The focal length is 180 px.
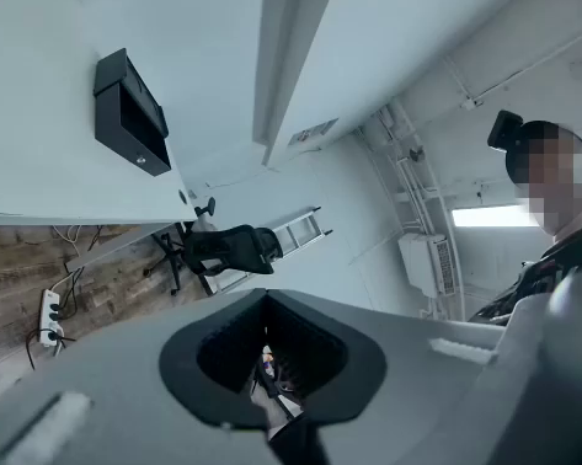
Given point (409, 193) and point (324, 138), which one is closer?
point (324, 138)

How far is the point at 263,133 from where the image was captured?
60.23 inches

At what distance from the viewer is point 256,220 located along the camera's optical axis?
7.330 feet

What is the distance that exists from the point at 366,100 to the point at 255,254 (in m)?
1.675

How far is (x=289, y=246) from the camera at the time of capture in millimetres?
2386

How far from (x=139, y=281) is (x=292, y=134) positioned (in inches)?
68.70

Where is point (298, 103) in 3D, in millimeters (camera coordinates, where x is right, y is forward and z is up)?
(68, 985, 787)

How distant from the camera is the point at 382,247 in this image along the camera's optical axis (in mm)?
2776

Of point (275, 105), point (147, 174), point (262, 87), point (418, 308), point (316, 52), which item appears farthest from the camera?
point (418, 308)

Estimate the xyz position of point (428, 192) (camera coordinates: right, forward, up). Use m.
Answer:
(1.760, 2.107, 0.441)

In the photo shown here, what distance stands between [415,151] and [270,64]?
1.882 meters

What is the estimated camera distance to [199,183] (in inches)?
75.04

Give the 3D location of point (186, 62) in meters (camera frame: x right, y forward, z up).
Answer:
(-0.391, 0.464, 0.659)

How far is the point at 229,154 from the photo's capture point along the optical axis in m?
1.613

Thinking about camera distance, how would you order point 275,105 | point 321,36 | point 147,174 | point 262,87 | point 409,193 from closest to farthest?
1. point 147,174
2. point 321,36
3. point 262,87
4. point 275,105
5. point 409,193

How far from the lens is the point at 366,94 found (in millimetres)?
1282

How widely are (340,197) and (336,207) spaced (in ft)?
0.496

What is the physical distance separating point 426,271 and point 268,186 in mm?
2485

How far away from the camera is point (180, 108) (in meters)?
0.709

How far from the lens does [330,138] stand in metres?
2.188

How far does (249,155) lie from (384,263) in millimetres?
2489

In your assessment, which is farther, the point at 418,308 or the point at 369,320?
the point at 418,308

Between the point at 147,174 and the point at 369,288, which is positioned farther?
the point at 369,288
